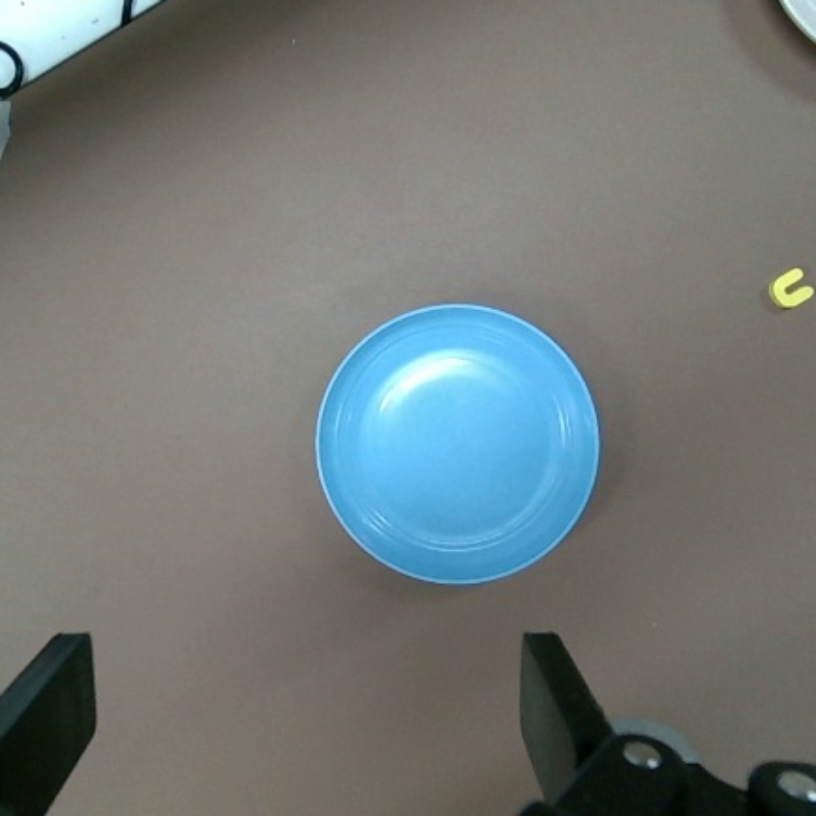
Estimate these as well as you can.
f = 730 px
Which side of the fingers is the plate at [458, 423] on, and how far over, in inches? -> Estimate: 3.4 inches to the right.
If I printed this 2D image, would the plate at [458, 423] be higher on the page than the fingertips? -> Yes.
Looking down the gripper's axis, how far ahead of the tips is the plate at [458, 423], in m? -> Around 0.367 metres to go.
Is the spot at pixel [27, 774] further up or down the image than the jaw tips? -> The spot at pixel [27, 774] is further down in the image.
